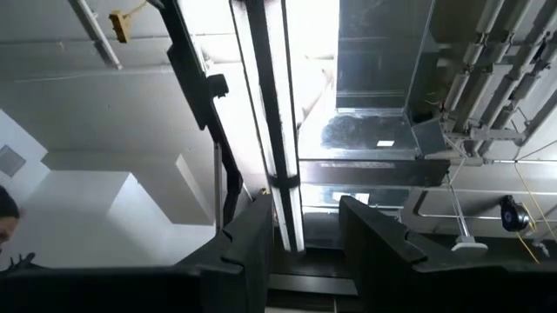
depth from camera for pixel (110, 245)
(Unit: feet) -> 7.7
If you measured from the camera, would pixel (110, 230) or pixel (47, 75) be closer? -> pixel (47, 75)
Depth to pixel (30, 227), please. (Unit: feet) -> 7.4
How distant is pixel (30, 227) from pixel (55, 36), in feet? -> 5.0
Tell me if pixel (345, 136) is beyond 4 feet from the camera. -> Yep
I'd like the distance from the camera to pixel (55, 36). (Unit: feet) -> 6.0
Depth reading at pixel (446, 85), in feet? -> 6.5
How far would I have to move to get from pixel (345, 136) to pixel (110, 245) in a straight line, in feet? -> 7.0
